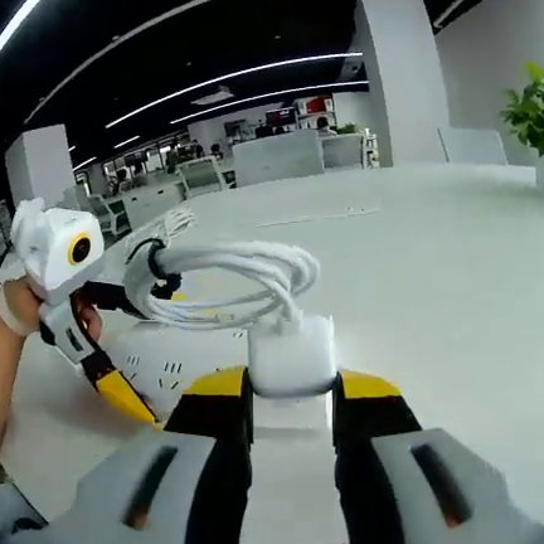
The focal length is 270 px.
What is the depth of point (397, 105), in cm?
206.0
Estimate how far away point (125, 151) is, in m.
4.40
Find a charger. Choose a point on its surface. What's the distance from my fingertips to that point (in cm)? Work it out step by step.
Where the fingertips would meet: pixel (314, 367), depth ≈ 12.8 cm
Charger: pixel (291, 358), depth ≈ 10.3 cm
Ahead = object depth - fingertip depth = 10.3 - 12.8 = -2.5 cm
Right of the fingertips ≈ -1.1 cm
Down from the fingertips ≈ -1.5 cm
Total distance = sqrt(ahead^2 + right^2 + down^2) = sqrt((-2.5)^2 + (-1.1)^2 + (-1.5)^2) = 3.1 cm
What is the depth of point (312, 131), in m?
1.19
